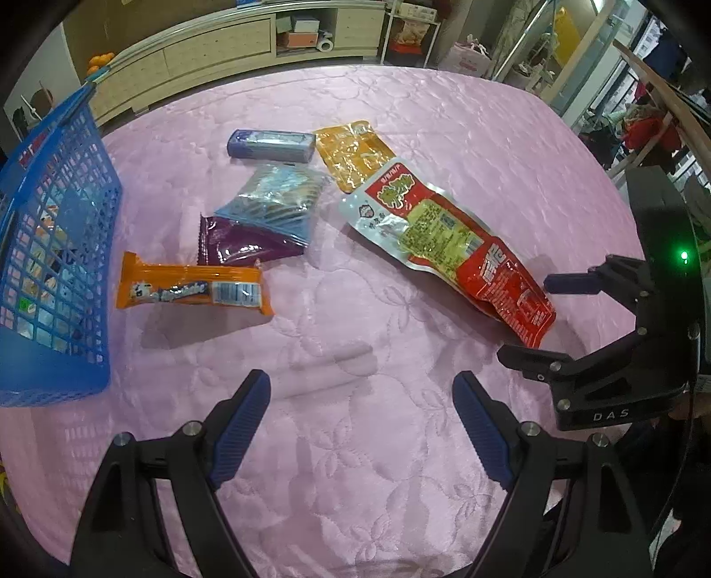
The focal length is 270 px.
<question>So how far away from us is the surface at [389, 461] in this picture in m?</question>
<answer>approximately 0.135 m</answer>
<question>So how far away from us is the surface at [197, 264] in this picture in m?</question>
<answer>approximately 0.149 m</answer>
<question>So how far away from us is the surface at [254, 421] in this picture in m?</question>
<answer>approximately 0.090 m</answer>
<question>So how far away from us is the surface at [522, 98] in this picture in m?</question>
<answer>approximately 0.345 m</answer>
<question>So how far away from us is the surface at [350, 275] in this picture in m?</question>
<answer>approximately 0.169 m</answer>
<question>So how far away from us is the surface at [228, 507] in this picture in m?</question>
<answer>approximately 0.110 m</answer>
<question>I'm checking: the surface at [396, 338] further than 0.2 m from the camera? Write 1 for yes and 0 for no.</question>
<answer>0</answer>
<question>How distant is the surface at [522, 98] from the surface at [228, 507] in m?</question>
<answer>approximately 0.679 m</answer>
